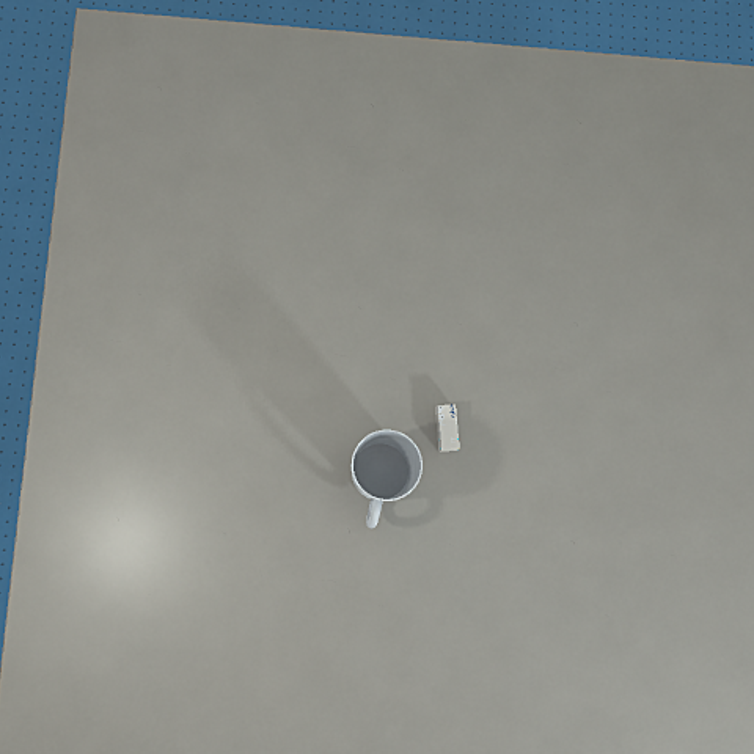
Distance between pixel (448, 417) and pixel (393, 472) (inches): 3.4in
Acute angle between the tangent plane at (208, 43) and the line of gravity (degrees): 90°
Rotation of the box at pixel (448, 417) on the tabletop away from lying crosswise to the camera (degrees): 86°
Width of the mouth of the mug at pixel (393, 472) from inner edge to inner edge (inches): 2.7in
